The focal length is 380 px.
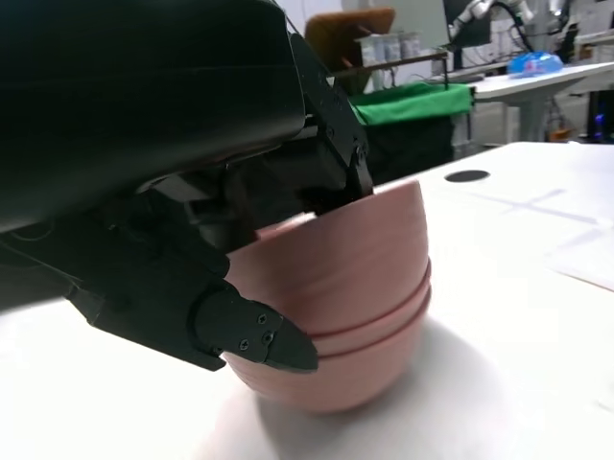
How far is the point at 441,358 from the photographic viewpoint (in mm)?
221

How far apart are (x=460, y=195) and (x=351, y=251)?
388 millimetres

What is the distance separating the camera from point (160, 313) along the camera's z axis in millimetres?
97

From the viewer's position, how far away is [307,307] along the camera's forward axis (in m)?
0.15

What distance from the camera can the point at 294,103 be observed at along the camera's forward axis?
0.08m

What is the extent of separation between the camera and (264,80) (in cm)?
7.8

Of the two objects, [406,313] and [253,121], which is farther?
[406,313]

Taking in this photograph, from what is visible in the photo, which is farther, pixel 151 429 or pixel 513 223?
pixel 513 223

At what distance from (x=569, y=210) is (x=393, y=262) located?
1.045ft

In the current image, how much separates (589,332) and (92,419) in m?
0.30

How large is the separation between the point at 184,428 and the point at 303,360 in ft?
0.37

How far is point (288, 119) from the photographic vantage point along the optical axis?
3.28 inches

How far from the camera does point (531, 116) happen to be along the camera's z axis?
1213mm

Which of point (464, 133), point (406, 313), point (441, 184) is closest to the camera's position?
point (406, 313)

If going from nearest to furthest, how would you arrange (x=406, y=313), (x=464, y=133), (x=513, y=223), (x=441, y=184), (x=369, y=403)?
(x=406, y=313)
(x=369, y=403)
(x=513, y=223)
(x=441, y=184)
(x=464, y=133)

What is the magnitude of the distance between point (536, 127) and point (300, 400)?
137.3 cm

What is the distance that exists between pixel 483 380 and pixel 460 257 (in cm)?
14.9

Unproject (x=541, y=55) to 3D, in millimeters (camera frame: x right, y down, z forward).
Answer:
(732, -561, 1203)

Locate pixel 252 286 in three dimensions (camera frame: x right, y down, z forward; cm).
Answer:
(-2.3, 2.2, 14.6)

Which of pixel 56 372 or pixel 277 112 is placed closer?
pixel 277 112

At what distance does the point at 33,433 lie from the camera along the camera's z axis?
0.721ft

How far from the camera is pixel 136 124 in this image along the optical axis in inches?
2.40

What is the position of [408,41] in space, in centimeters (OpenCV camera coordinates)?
(23.9, -47.1, 94.3)
